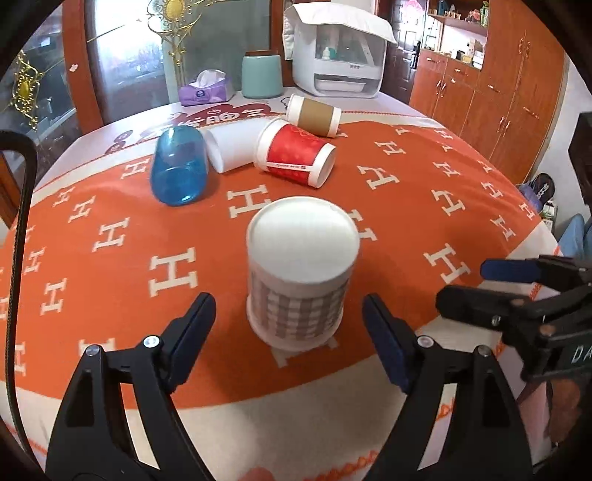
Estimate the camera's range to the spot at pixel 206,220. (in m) 0.231 metres
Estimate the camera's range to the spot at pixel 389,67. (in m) 2.496 metres
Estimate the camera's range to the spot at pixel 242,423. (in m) 0.110 metres
